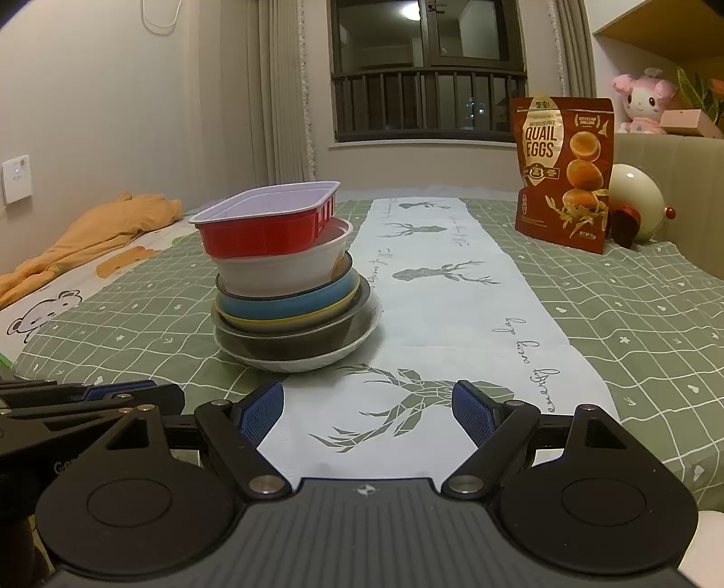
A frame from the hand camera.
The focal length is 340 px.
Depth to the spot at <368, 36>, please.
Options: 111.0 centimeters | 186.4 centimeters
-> 186.4 centimeters
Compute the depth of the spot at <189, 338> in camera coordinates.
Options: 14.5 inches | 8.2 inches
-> 14.5 inches
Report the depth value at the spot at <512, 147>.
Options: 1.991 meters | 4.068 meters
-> 1.991 meters
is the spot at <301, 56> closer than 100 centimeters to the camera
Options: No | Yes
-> No
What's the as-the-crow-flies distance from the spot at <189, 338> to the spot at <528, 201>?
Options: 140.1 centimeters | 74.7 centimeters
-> 74.7 centimeters
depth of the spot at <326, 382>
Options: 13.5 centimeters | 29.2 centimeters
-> 29.2 centimeters
